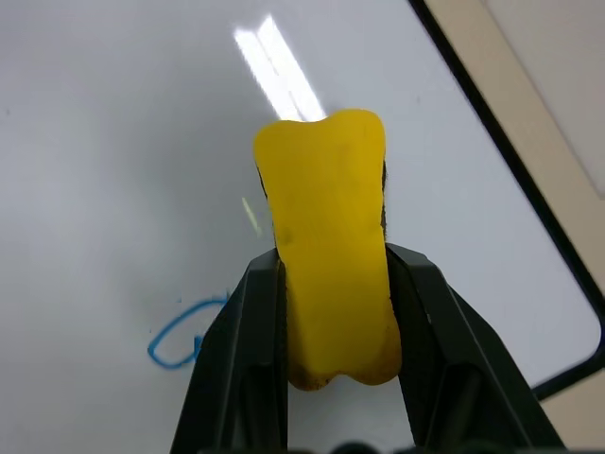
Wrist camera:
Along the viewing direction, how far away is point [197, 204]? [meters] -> Roughly 0.122 m from the viewpoint.
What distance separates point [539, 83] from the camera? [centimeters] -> 13.2 cm or so.
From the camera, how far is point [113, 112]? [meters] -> Approximately 0.124 m.
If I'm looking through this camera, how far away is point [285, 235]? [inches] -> Depth: 3.4 in.
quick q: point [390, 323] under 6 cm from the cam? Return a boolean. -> False
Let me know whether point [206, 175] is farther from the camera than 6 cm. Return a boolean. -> True
